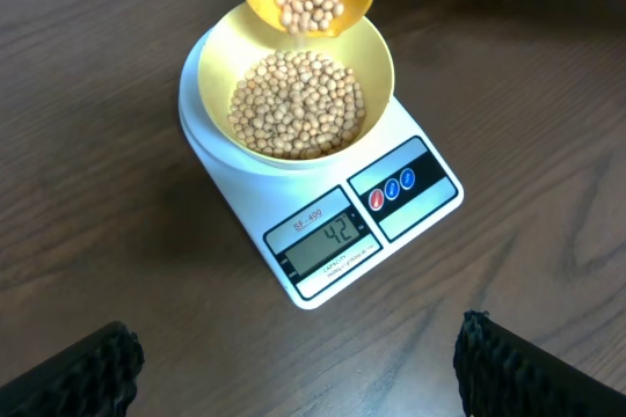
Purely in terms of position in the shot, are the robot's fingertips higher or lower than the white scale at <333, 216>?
lower

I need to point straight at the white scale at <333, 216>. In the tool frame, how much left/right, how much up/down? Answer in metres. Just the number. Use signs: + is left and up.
[-0.025, -0.051]

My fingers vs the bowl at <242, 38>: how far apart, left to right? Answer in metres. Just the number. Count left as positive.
0.038

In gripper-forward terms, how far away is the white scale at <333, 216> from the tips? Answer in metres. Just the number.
0.169

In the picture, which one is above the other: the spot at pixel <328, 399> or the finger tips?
the finger tips

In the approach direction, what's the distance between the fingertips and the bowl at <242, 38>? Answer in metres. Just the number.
0.209

